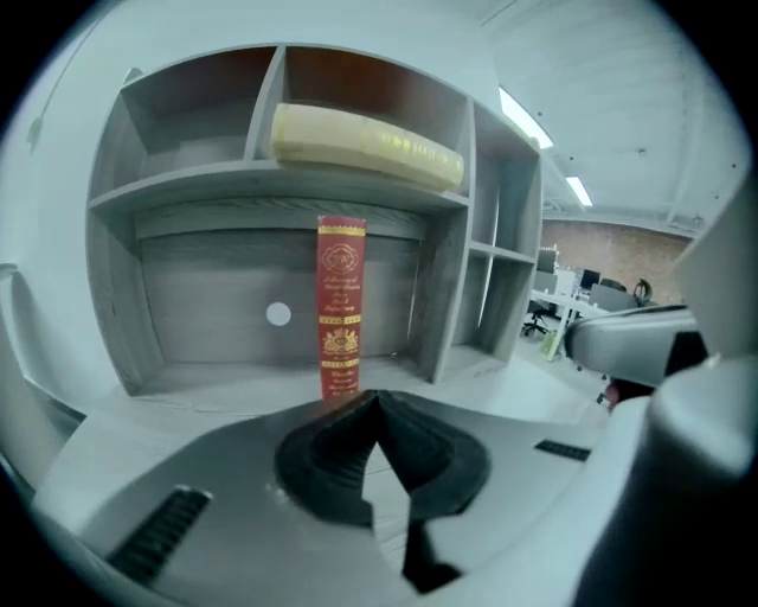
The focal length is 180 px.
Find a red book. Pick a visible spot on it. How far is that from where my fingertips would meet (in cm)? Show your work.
Where the fingertips would meet: pixel (391, 385), depth: about 11.0 cm
Red book: pixel (339, 307), depth: about 18.9 cm
Ahead = object depth - fingertip depth = 18.9 - 11.0 = 7.9 cm
Right of the fingertips: about -5.1 cm
Down from the fingertips: about -4.9 cm
Total distance = sqrt(ahead^2 + right^2 + down^2) = sqrt(7.9^2 + (-5.1)^2 + (-4.9)^2) = 10.6 cm
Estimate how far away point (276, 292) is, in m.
0.311
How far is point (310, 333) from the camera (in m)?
0.358
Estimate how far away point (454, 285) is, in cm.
28.3
